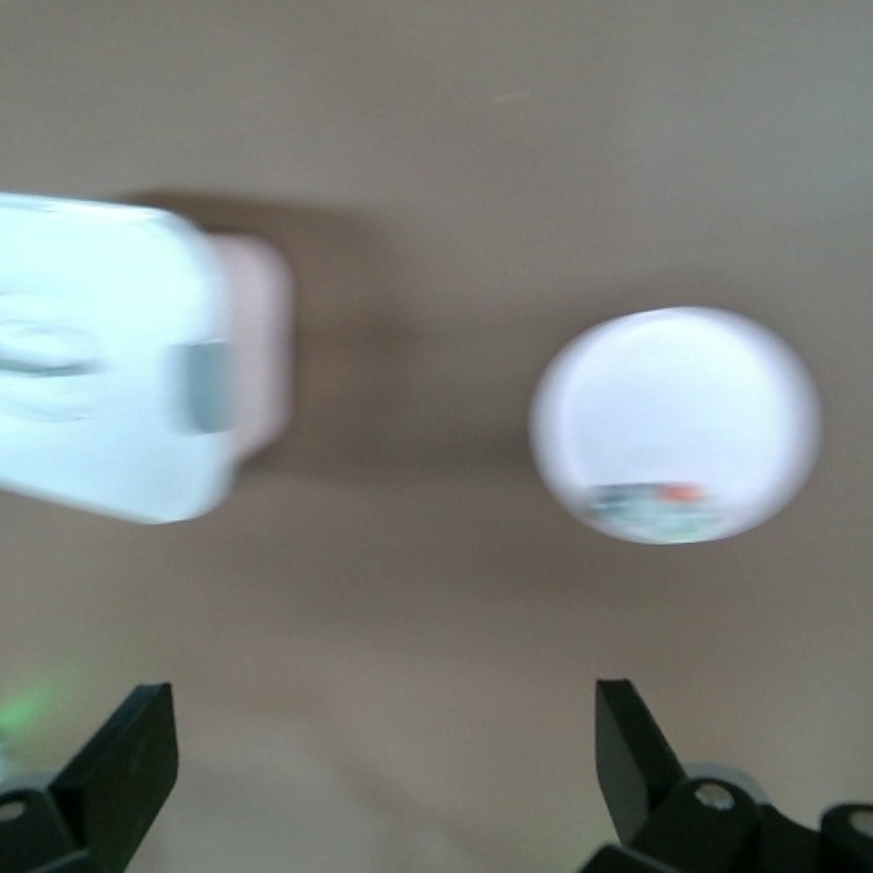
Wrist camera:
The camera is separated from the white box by 54.9 cm.
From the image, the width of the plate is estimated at 21.5 cm.
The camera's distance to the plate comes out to 54.1 cm.
